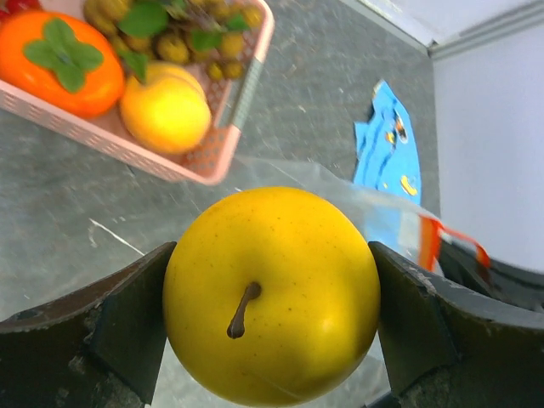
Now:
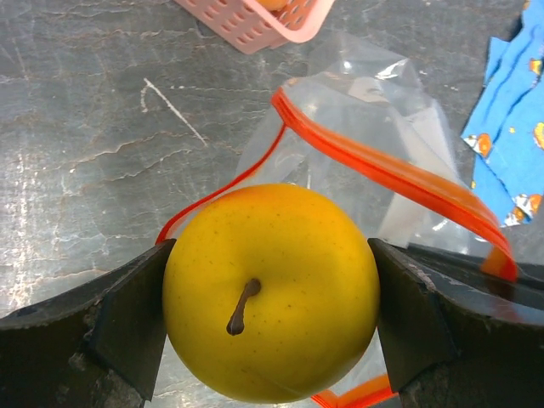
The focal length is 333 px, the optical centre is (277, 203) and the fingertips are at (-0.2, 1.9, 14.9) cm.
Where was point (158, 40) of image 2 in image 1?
[99, 187]
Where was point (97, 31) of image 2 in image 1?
[47, 193]
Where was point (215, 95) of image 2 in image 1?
[151, 218]
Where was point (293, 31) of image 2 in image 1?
[208, 178]
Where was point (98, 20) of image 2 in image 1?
[47, 185]
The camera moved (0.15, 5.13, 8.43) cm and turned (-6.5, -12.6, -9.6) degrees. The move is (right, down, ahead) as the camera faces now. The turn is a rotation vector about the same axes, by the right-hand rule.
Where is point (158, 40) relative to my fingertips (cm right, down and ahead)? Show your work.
Same point in image 1: (99, 187)
Lens distortion: small
Without the rotation = (99, 187) rotated by (6.5, 12.6, 9.6) degrees = (190, 130)
Disparity in y = 130 - 40 = 90 px
Pixels from centre = 130 - 203 = -73 px
Depth = (focal length × move down - pixels from centre × move ahead) / disparity = (333 × 5.13 - (-73) × 8.43) / 90 = (1708.29 - (-615.39)) / 90 = 2323.68 / 90 = 25.8 cm
Right of the camera ≈ -9.3 cm
Down from the camera ≈ -12.8 cm
Offset = (right, down, depth) - fingertips = (-9.3, -12.8, 25.8) - (-0.2, 1.9, 14.9) = (-9.1, -14.7, 10.9) cm
Between the fingers? no
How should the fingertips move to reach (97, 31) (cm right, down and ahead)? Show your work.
Same point in image 1: (47, 193)
Lens distortion: small
Without the rotation = (47, 193) rotated by (6.5, 12.6, 9.6) degrees = (147, 129)
Disparity in y = 129 - 31 = 98 px
Pixels from centre = 129 - 203 = -74 px
Depth = (focal length × move down - pixels from centre × move ahead) / disparity = (333 × 5.13 - (-74) × 8.43) / 98 = (1708.29 - (-623.82)) / 98 = 2332.11 / 98 = 23.8 cm
Right of the camera ≈ -13.1 cm
Down from the camera ≈ -12.5 cm
Offset = (right, down, depth) - fingertips = (-13.1, -12.5, 23.8) - (-0.2, 1.9, 14.9) = (-12.9, -14.4, 8.9) cm
Between the fingers? no
